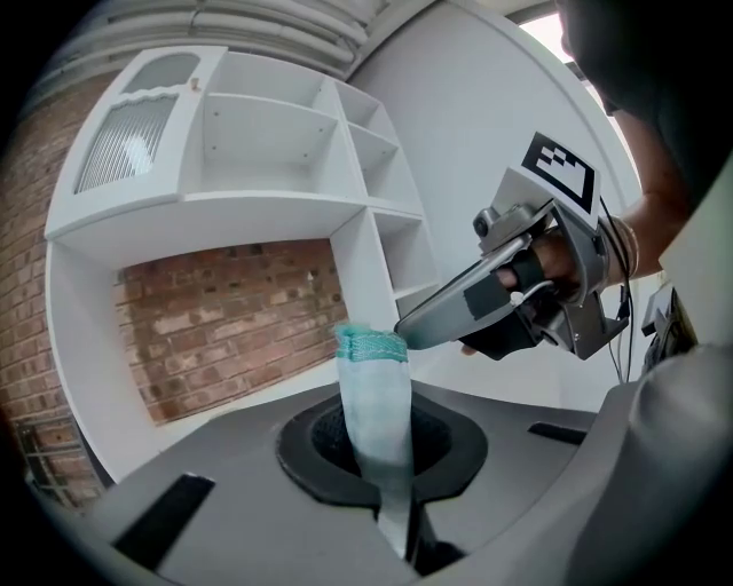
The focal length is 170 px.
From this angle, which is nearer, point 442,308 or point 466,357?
point 442,308

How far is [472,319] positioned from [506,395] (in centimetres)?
36.7

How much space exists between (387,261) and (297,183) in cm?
49.2

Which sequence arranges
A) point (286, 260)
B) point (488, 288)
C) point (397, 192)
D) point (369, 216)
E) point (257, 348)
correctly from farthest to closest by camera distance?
point (397, 192) > point (286, 260) > point (257, 348) > point (369, 216) > point (488, 288)

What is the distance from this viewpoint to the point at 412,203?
619 millimetres

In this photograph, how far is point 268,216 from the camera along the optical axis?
340 mm

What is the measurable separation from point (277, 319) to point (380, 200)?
498 millimetres

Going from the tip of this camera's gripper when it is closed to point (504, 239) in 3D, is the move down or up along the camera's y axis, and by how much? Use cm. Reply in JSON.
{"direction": "up", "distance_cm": 9.2}

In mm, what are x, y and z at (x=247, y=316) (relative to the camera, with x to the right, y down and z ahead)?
(-388, 77, 474)

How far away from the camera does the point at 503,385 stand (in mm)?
319

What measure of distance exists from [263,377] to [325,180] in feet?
2.240

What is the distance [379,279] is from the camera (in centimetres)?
46.0

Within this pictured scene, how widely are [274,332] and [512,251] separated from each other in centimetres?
61.7

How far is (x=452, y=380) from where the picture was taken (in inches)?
15.98

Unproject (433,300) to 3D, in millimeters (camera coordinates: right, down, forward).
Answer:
(38, 5, 104)

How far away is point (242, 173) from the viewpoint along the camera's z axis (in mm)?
423

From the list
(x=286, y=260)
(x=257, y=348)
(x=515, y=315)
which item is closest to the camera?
(x=515, y=315)

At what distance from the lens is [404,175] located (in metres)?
0.611

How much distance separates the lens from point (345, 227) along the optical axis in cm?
51.8

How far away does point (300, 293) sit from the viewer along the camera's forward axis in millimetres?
599

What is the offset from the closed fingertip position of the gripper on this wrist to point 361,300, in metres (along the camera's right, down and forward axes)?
(-0.040, -0.027, 0.430)

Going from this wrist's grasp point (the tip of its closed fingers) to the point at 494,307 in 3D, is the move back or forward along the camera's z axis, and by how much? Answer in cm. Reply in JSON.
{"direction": "back", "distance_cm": 2.4}

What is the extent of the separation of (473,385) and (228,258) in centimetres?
78.4

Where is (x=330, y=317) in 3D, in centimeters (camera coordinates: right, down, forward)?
(-16.2, 10.1, 66.5)

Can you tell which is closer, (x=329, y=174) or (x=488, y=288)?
(x=488, y=288)

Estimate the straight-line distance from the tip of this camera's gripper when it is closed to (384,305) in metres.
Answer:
0.359
